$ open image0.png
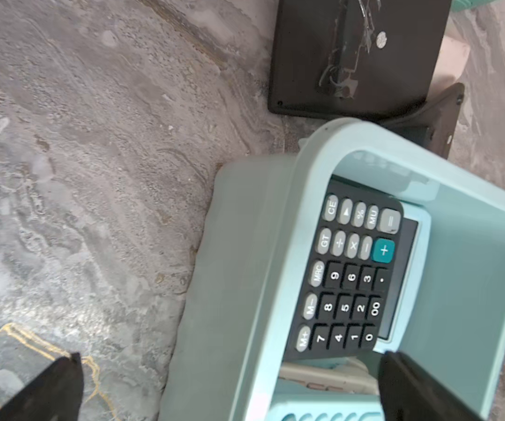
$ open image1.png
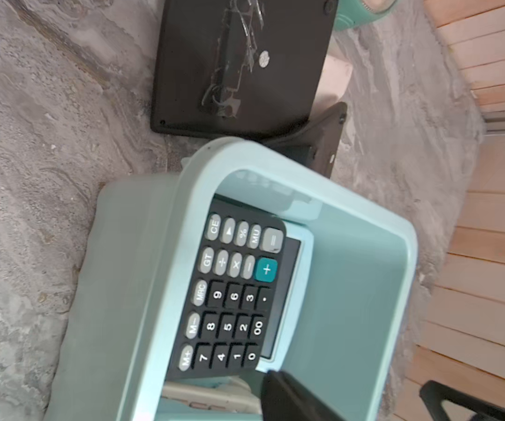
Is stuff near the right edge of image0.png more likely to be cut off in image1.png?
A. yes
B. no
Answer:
B.
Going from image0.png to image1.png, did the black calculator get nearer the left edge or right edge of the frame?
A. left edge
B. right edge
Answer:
A.
